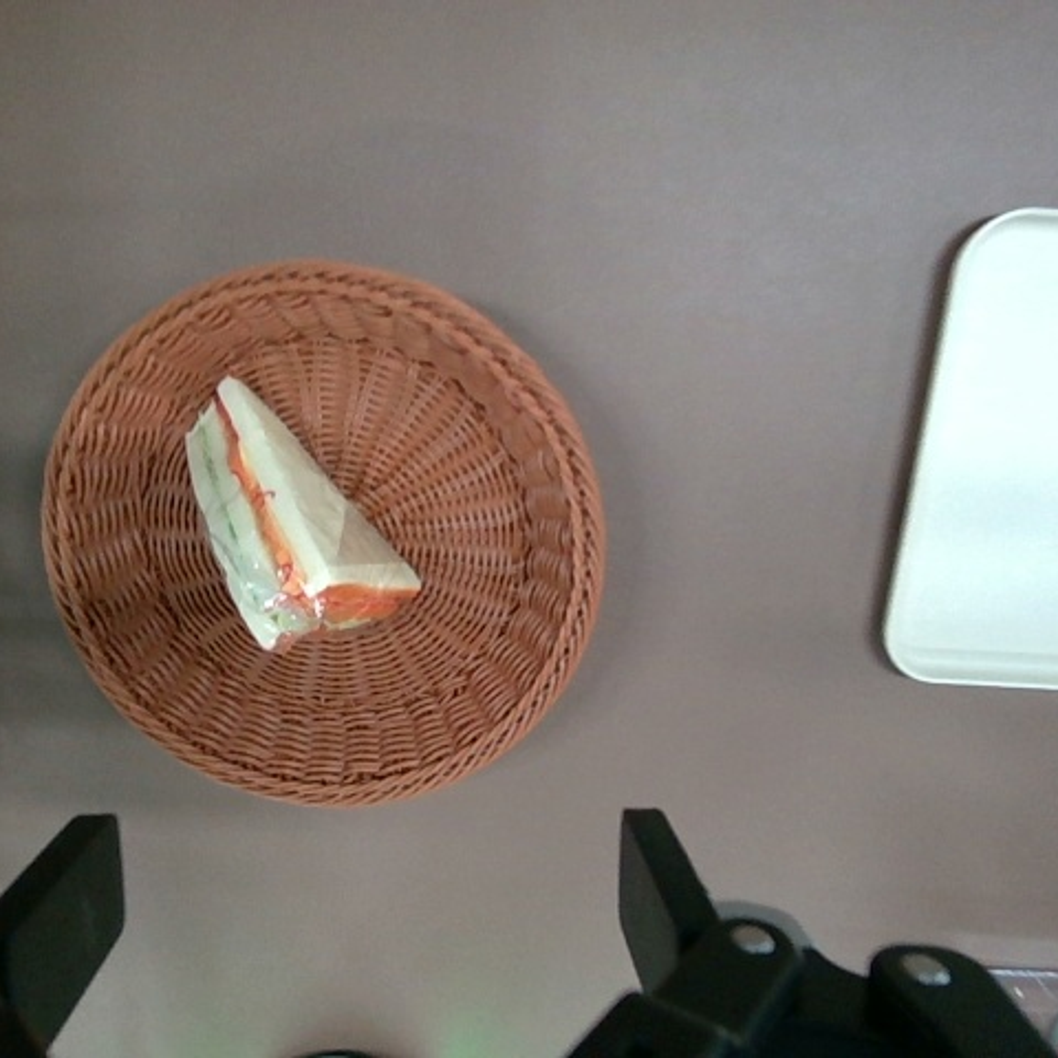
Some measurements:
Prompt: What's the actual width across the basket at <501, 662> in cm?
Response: 29.2 cm

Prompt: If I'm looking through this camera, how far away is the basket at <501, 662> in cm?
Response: 48.8 cm

